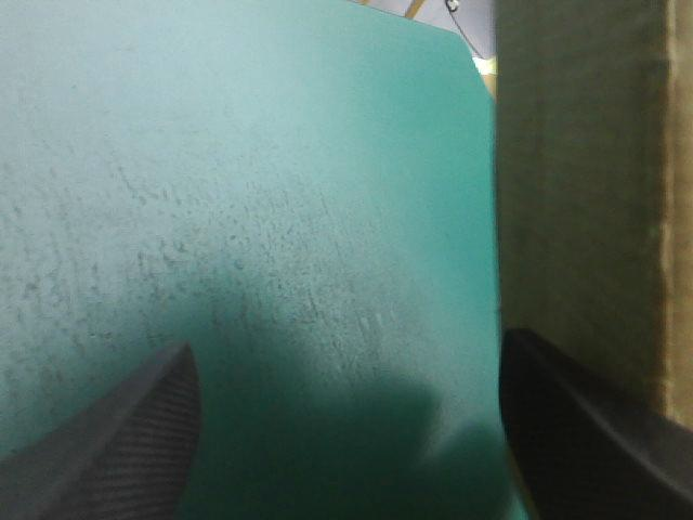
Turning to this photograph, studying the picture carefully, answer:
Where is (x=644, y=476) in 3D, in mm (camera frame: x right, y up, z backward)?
(37, -30, -66)

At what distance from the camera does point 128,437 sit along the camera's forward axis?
85 mm

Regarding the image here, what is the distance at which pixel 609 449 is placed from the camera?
7.5 centimetres

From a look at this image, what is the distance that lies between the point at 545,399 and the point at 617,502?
24mm

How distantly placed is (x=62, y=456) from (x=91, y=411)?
0.56 inches

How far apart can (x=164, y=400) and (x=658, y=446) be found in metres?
0.08

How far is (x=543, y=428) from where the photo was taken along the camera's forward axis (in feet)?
0.32

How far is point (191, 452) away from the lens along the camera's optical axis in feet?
0.37

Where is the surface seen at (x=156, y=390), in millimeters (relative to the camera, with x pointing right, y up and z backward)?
(-33, -28, -96)

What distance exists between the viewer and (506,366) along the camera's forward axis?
11.4 centimetres

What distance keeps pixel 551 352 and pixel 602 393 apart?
0.051 ft

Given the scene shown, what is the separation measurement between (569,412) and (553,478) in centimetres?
1.5

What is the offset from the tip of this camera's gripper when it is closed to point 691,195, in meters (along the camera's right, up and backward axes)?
(0.054, 0.038, 0.034)

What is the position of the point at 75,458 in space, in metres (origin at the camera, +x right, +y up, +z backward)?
(-0.036, -0.031, -0.073)

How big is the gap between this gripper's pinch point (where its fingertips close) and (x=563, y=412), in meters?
0.05

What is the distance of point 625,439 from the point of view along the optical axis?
7.4cm

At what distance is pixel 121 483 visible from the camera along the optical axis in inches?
3.24

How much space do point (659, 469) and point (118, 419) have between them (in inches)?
2.99

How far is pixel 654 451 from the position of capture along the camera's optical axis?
71 millimetres

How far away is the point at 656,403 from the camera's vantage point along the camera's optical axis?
3.53 inches
